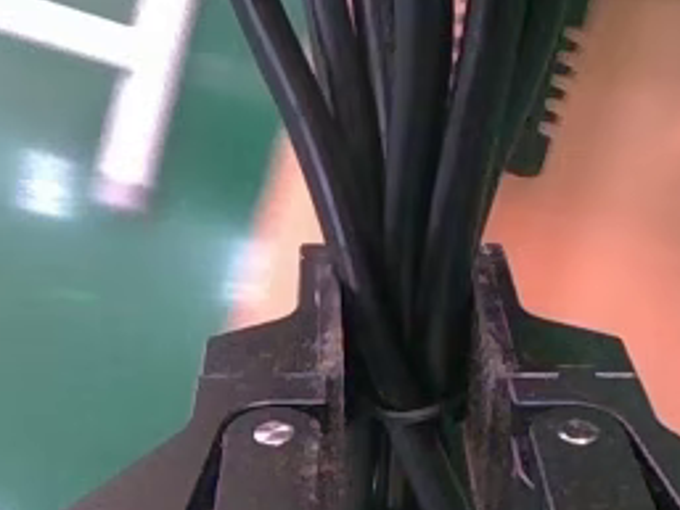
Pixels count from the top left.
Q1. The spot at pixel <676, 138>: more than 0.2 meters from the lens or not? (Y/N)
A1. Y

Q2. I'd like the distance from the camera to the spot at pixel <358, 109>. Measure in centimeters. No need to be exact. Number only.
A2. 14

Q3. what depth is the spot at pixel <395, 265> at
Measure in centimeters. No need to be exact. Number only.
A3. 14

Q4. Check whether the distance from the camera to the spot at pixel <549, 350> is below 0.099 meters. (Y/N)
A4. N

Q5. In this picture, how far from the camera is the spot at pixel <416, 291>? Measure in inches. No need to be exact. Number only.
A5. 6

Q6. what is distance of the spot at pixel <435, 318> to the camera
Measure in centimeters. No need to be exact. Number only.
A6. 14

